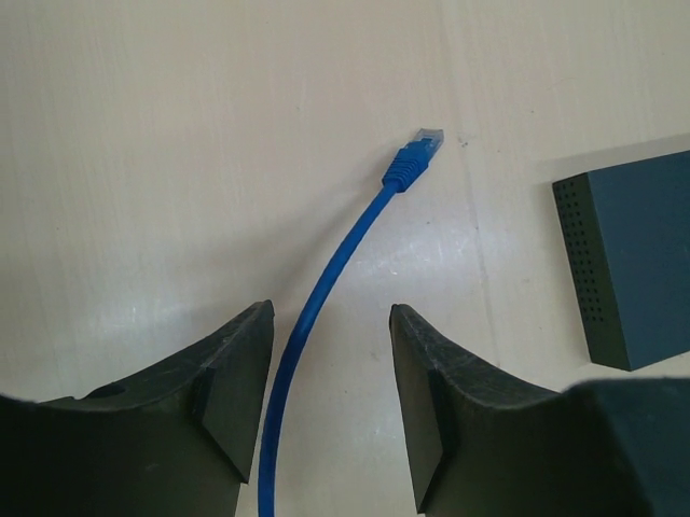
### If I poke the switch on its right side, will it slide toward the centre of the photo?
yes

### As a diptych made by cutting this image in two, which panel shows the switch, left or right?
right

